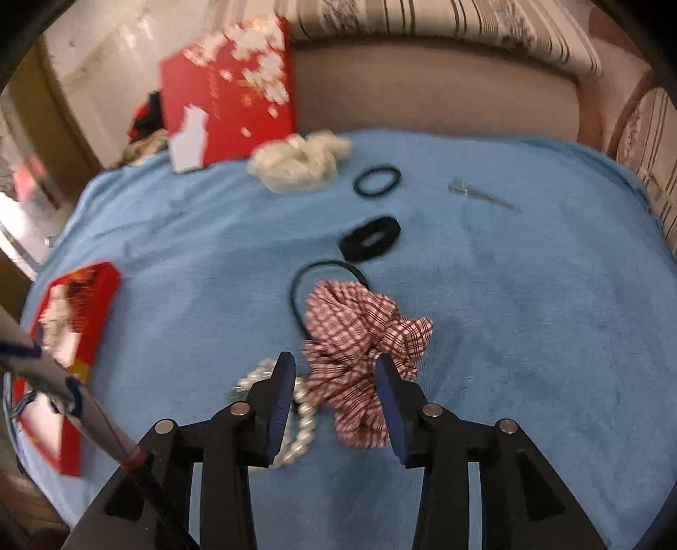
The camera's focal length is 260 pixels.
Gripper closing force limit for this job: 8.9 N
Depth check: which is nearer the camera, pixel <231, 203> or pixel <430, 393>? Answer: pixel <430, 393>
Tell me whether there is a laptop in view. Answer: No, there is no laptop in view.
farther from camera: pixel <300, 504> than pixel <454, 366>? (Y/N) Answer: N
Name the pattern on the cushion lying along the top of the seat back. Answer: Stripes with dark decorative motifs
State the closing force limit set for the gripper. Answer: 8.9 N
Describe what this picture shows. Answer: A two-fingered gripper reaches towards a checked scrunchie on a blue cloth, with hair ties, a beaded loop, a hair clip and red boxes around it.
